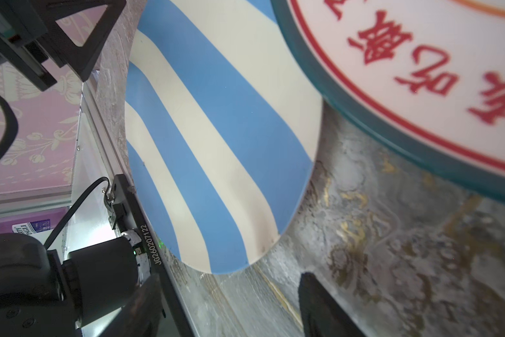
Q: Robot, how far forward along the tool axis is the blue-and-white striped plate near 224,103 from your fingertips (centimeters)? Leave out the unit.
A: 7.3
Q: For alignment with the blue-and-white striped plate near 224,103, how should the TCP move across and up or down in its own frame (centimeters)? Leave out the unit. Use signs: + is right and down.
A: -0.1, -5.7
